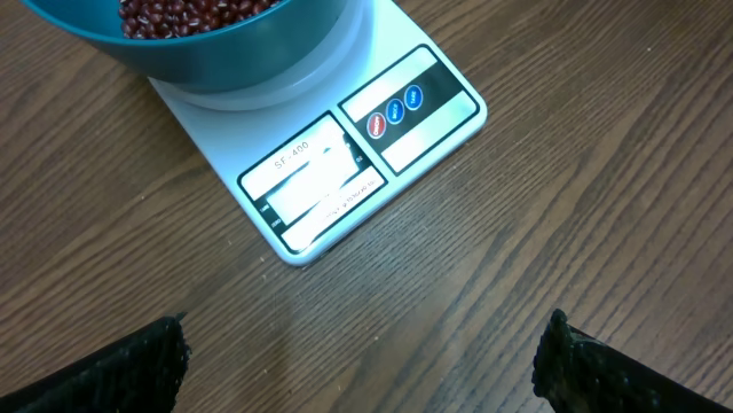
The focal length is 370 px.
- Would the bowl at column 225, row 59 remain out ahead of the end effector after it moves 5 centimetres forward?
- yes
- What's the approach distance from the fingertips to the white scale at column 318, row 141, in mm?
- about 139 millimetres
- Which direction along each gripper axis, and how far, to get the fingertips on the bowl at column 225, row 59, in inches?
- left by 2.4 inches; up by 2.3 inches; forward by 3.9 inches
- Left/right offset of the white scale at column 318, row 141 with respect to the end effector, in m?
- left by 0.028 metres
